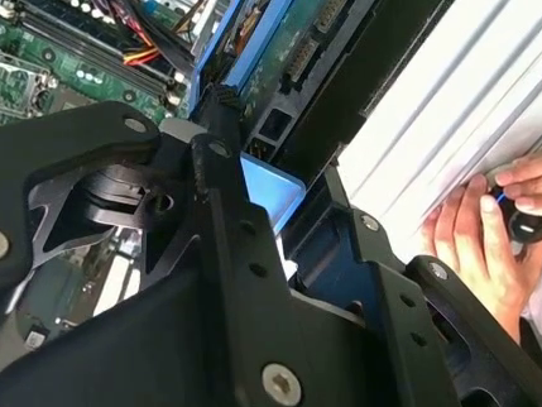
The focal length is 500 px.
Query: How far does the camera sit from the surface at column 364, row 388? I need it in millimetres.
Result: About 81 millimetres.
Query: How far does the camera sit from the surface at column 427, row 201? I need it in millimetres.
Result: About 516 millimetres.
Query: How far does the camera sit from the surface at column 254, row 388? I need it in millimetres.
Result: About 62 millimetres.
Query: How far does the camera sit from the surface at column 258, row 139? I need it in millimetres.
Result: About 135 millimetres.
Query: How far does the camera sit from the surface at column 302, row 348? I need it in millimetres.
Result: About 72 millimetres.
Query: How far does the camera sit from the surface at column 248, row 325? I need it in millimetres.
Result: About 70 millimetres.
